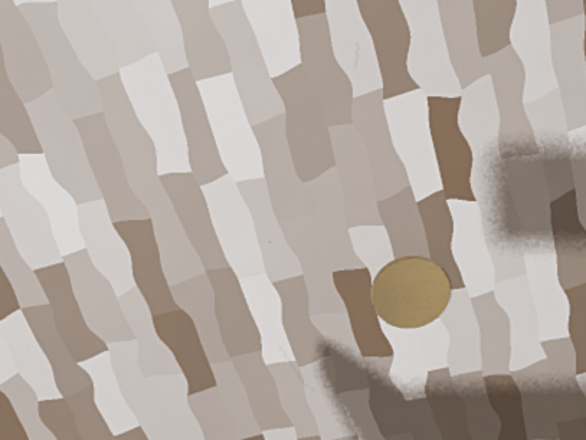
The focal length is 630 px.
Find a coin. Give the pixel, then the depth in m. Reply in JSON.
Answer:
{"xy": [411, 292], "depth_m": 0.194}

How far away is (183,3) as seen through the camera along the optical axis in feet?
0.543

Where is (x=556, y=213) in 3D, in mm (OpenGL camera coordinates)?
(79, 2, -187)

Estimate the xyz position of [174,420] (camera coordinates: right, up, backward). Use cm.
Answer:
(-3.9, -6.6, -21.3)

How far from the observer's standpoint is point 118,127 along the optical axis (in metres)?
0.177

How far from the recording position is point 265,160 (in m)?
0.181

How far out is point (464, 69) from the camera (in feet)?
0.564

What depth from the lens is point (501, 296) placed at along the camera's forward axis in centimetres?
19.7

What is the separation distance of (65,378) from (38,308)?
2.6 cm

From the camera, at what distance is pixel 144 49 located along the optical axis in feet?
0.556

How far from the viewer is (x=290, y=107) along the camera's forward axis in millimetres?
175

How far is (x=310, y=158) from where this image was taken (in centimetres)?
18.1
